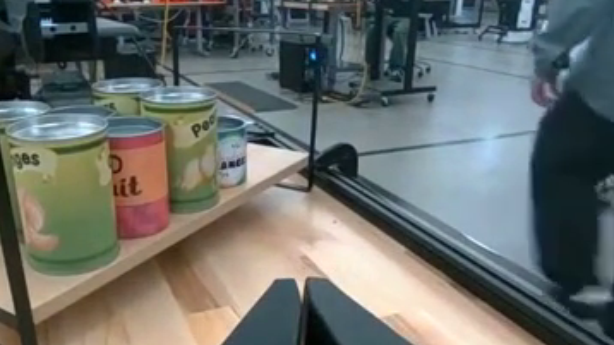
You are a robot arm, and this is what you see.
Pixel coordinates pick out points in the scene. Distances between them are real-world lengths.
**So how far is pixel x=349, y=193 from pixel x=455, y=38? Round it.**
173 in.

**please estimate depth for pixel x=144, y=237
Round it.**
16 in.

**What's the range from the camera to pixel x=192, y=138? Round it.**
19 in.

